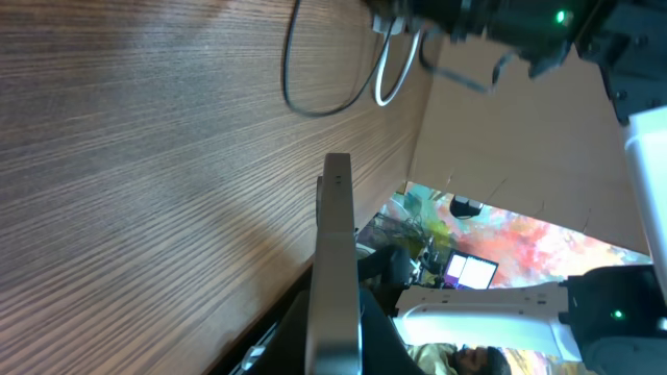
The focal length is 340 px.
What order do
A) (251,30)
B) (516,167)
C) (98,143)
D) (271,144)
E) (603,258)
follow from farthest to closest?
1. (603,258)
2. (516,167)
3. (271,144)
4. (251,30)
5. (98,143)

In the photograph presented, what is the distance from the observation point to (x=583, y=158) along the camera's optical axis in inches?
28.94

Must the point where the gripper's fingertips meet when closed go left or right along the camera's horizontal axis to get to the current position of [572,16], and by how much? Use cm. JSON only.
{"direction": "right", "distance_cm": 15.1}

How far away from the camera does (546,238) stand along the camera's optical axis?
2.237 m

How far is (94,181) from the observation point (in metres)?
0.187

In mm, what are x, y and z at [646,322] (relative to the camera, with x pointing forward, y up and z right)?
(279, -112, 260)

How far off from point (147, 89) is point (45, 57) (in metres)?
0.051

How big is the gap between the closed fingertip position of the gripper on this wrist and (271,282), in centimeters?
35.2

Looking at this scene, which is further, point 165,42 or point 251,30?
point 251,30

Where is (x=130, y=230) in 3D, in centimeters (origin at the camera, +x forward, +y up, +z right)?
(21.9, -2.8, -13.3)

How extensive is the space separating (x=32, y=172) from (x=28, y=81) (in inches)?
1.67

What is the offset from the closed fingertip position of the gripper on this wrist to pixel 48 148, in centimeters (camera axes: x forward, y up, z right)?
(6.7, 5.3, -13.8)

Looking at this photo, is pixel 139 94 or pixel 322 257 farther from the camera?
pixel 139 94

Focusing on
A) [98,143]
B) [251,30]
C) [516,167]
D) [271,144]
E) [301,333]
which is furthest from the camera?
[516,167]

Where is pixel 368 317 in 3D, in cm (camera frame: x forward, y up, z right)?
(7.4, -2.8, 0.7)

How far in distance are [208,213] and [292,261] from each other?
0.675ft

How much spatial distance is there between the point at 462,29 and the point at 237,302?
337 millimetres

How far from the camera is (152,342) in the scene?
27.2 centimetres

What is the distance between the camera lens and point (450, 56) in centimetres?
78.7

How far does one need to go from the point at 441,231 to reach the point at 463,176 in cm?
170.5

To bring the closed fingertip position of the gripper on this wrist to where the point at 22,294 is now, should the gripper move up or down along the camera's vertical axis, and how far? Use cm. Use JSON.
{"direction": "down", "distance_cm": 2.2}

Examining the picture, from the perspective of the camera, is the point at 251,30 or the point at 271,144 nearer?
the point at 251,30

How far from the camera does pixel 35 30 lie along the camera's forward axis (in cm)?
14.4

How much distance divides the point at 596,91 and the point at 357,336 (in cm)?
84.1

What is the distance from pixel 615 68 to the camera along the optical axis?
202 mm

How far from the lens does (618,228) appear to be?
29.66 inches

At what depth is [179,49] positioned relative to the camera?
8.10 inches
